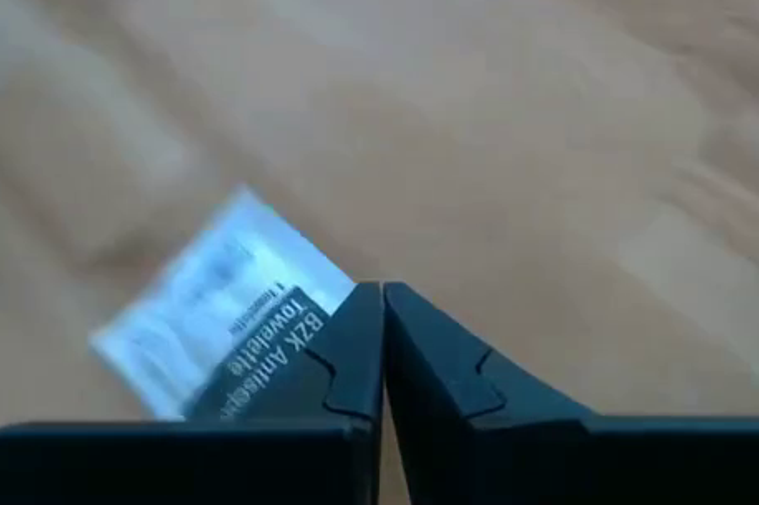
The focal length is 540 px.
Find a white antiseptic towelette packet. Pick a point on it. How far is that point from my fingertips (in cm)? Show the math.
Where the fingertips would meet: at (388, 304), depth ≈ 10.9 cm
White antiseptic towelette packet: at (244, 298), depth ≈ 12.8 cm
Ahead = object depth − fingertip depth = 12.8 − 10.9 = 1.9 cm
Right of the fingertips ≈ -3.2 cm
Down from the fingertips ≈ 0.2 cm
Total distance = √(ahead² + right² + down²) = √(1.9² + (-3.2)² + 0.2²) = 3.7 cm
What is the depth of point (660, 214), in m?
0.114
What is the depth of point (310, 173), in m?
0.132
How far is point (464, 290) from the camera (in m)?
0.119
